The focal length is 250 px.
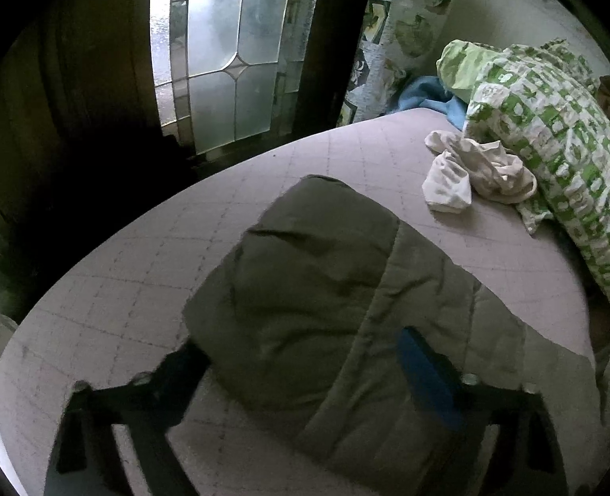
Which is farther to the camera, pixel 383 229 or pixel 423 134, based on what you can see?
pixel 423 134

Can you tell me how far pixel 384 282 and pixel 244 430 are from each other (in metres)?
0.10

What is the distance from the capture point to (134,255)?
0.14 m

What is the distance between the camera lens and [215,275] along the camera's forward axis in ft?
0.42

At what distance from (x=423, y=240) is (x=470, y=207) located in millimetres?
121

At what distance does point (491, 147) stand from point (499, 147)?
0.75 inches

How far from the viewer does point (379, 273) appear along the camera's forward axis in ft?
0.42

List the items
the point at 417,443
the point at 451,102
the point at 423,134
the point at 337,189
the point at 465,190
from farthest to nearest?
the point at 451,102, the point at 423,134, the point at 465,190, the point at 337,189, the point at 417,443

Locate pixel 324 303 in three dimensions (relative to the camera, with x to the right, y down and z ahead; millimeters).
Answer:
(10, 27, 118)

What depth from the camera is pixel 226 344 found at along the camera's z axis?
0.335 feet

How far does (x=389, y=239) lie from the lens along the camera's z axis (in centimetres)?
14.3

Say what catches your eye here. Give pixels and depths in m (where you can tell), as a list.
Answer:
- bed (106, 290): 0.117 m
- leaded frosted-glass window (222, 63)
- crumpled white garment (472, 175): 0.217 m

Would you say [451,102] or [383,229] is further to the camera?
[451,102]

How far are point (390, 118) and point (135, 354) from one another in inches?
16.31

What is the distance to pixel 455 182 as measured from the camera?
8.05 inches

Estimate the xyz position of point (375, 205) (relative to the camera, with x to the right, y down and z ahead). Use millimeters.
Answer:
(48, -29, 160)

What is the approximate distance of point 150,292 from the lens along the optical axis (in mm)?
123

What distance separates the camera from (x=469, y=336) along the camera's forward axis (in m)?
0.12
